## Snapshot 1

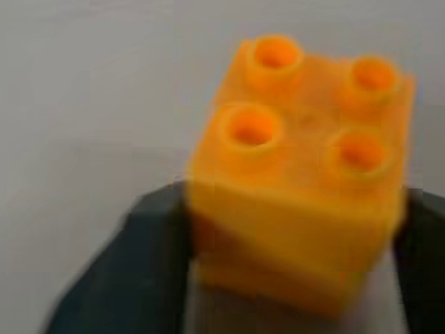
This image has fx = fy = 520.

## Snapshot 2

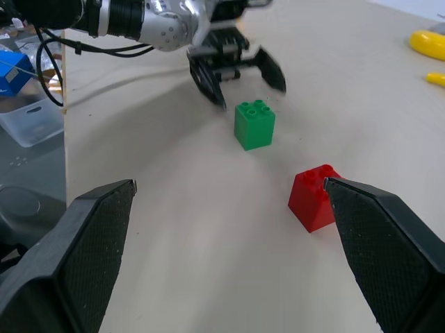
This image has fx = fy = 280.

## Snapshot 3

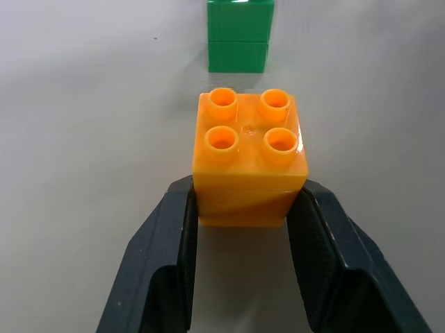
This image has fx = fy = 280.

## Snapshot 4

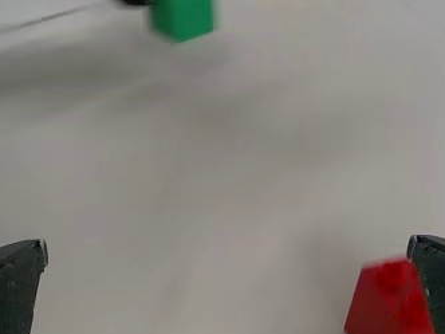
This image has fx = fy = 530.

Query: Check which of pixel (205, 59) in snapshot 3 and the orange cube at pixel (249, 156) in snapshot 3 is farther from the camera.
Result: Pixel (205, 59) in snapshot 3.
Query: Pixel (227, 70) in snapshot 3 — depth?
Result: 15.1 cm.
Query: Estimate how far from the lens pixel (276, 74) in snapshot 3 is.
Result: 14.6 cm.
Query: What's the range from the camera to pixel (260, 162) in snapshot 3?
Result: 7.7 cm.
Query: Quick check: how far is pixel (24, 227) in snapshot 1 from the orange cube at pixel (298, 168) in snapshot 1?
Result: 5.9 cm.
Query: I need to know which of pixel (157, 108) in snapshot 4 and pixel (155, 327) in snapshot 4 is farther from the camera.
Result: Pixel (157, 108) in snapshot 4.
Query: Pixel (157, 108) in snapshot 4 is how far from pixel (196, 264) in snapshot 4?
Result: 13.6 cm.
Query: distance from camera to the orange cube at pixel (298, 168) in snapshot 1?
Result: 8.2 cm.
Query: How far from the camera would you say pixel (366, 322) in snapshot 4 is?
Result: 18.8 cm.
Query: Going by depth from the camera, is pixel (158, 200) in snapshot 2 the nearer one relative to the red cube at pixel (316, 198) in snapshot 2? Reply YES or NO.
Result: NO.
